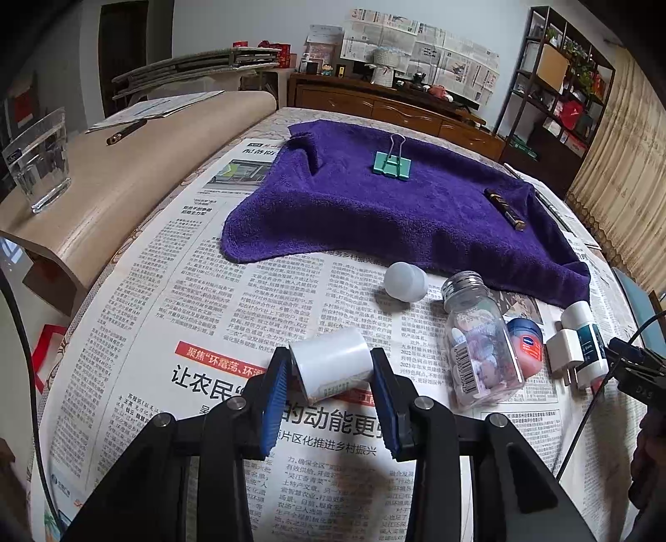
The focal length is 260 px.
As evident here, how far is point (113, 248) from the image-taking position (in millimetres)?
154

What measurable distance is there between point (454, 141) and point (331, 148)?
200.5 centimetres

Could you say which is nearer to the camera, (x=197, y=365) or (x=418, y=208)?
(x=197, y=365)

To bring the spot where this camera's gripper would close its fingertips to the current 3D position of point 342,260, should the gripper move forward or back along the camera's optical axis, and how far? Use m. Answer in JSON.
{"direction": "forward", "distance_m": 0.048}

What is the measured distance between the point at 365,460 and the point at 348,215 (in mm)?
144

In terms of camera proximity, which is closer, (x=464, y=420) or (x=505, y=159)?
(x=464, y=420)

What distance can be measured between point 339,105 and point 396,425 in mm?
2128

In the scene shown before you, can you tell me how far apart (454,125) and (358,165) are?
1.984 metres

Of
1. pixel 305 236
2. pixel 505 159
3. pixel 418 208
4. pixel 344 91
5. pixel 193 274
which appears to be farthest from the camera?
pixel 505 159

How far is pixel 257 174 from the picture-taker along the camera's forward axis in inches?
9.52

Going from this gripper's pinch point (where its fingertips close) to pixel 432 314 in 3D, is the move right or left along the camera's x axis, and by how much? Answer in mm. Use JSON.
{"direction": "right", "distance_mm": 69}

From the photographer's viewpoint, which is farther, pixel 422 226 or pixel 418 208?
pixel 418 208

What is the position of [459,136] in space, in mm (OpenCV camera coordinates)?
(1058, -1246, 1607)

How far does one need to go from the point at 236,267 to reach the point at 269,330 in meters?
0.053

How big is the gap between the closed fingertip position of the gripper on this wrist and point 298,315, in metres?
0.031

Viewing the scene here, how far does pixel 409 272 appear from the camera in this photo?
142 mm

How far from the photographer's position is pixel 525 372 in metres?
0.127

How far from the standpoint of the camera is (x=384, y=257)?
0.178 meters

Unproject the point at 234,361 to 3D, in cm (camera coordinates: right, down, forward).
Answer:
(-5.0, 3.7, 12.4)

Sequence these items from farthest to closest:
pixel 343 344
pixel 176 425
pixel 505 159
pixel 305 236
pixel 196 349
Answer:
pixel 505 159, pixel 305 236, pixel 196 349, pixel 343 344, pixel 176 425

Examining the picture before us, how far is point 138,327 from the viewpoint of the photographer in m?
0.125

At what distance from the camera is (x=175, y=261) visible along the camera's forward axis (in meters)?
0.159

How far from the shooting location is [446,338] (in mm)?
142

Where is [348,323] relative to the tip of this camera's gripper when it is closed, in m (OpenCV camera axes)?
(0.012, -0.015, 0.017)

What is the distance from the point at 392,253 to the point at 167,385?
16.2 cm

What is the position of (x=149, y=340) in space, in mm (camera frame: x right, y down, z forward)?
(-105, 29, 121)

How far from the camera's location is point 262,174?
24.2 cm
